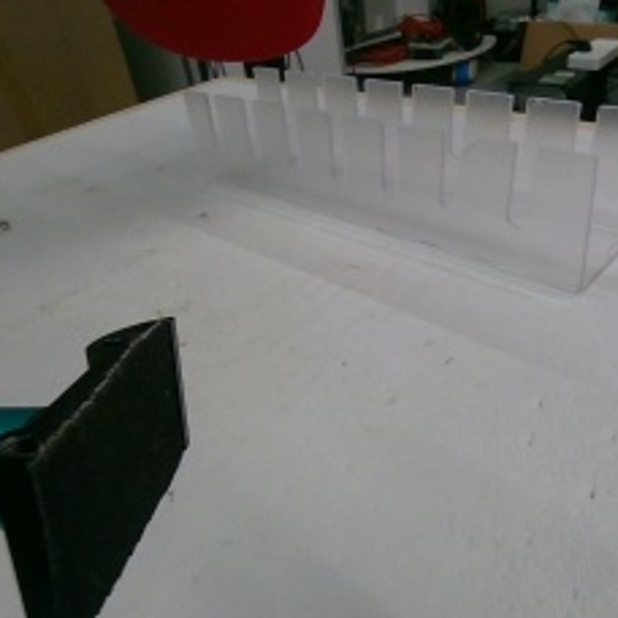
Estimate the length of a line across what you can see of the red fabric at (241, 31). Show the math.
True size ≈ 10.2 cm
Opposite edges: (134, 31), (313, 31)
Apparent size = 313 − 134 = 179 px
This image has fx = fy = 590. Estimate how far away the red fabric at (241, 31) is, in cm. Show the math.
Distance from the camera = focal length × true size ÷ apparent size = 590 × 10.2 ÷ 179 = 33.6 cm
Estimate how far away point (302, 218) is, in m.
0.371
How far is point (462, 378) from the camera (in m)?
0.238
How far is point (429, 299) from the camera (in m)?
0.284
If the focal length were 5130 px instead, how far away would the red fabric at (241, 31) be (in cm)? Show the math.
Distance from the camera = focal length × true size ÷ apparent size = 5130 × 10.2 ÷ 179 = 292.3 cm
